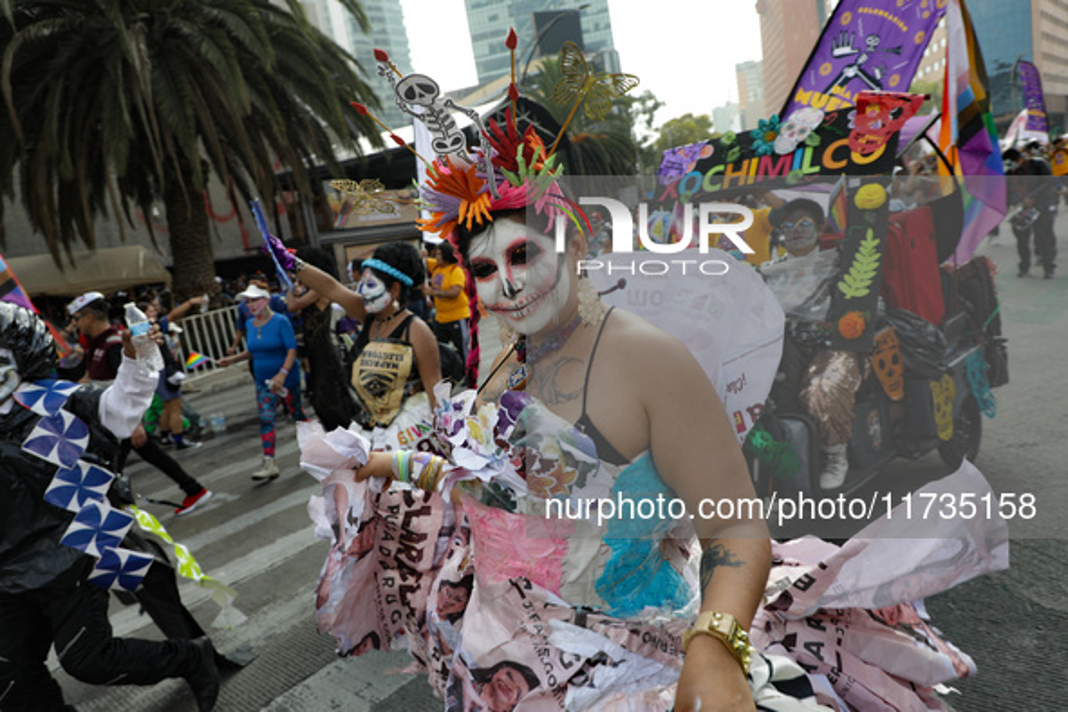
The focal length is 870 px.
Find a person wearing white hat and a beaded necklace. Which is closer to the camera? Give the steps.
Person wearing white hat: at (107, 373), depth ≈ 471.9 cm
Beaded necklace: at (537, 353), depth ≈ 124.9 cm
Depths: 124.9 < 471.9
Closer to the camera: beaded necklace
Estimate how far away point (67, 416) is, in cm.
215.1
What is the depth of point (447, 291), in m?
5.70
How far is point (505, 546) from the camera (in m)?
1.26
